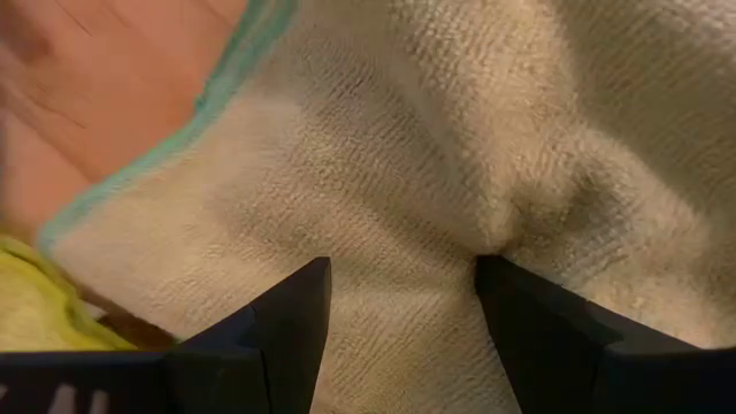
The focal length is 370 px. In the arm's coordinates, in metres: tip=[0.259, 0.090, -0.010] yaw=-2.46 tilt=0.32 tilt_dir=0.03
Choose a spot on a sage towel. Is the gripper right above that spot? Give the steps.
Sage towel: at (380, 150)
Spot straight below the gripper: (408, 271)
Offset right in the picture ≈ -0.006 m
Offset up in the picture ≈ 0.035 m
Picture right, in the arm's axes = (cos(yaw), sin(yaw)) = (cos(-2.46), sin(-2.46)) = (-0.777, -0.630)
Picture up, in the arm's axes = (-sin(yaw), cos(yaw)) = (0.630, -0.777)
Move = offset right × picture right + offset up × picture up = -0.006 × (-0.777, -0.630) + 0.035 × (0.630, -0.777) = (0.027, -0.023) m
Target = tip + move = (0.259, 0.090) + (0.027, -0.023) = (0.286, 0.067) m
Distance to move = √(0.027² + (-0.023)²) = 0.035 m
Lined up (within 0.02 m)? 0.035 ≥ 0.02, so no
